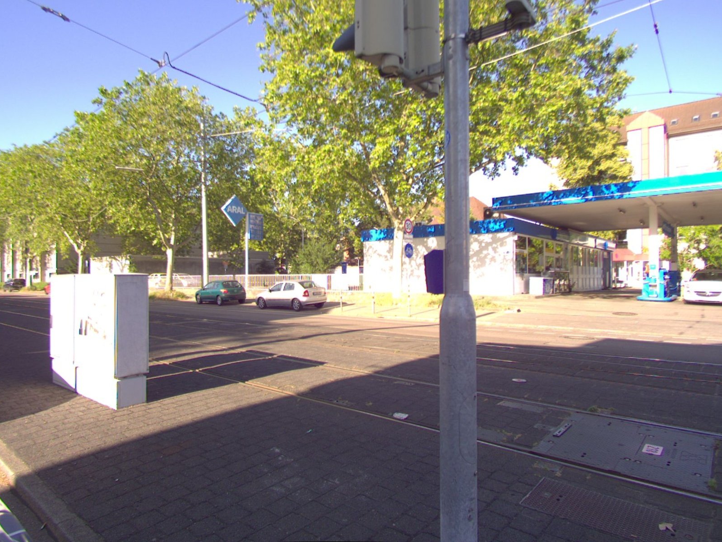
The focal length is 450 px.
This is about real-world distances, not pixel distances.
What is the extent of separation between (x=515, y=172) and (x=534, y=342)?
43.0 feet

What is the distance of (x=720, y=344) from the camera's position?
996 cm

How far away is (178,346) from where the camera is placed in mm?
8753

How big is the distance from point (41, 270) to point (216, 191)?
47530 mm

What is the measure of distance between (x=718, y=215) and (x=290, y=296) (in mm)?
24864

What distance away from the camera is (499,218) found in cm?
2563

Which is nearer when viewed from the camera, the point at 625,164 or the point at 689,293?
the point at 689,293

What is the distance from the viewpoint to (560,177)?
175 feet

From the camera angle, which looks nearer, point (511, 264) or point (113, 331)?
point (113, 331)

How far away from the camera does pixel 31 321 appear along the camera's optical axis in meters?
14.5

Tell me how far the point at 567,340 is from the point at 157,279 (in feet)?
117

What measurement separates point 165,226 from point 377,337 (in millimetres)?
29808

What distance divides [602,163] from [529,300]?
36.6 meters

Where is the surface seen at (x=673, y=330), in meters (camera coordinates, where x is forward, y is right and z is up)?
(12.78, 8.51, -1.57)

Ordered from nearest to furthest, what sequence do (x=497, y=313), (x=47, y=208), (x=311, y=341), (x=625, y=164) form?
(x=311, y=341) < (x=497, y=313) < (x=47, y=208) < (x=625, y=164)

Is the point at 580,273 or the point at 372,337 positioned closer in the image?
the point at 372,337

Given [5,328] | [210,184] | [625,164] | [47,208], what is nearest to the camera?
[5,328]

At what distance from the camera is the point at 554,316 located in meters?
16.3

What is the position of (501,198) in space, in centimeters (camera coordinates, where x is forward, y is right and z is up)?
(2329, 712, 358)

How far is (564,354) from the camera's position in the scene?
7855 millimetres

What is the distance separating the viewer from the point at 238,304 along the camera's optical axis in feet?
88.9

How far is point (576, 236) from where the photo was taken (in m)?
32.4

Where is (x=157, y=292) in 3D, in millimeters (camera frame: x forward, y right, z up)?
(37854, -17533, -1846)
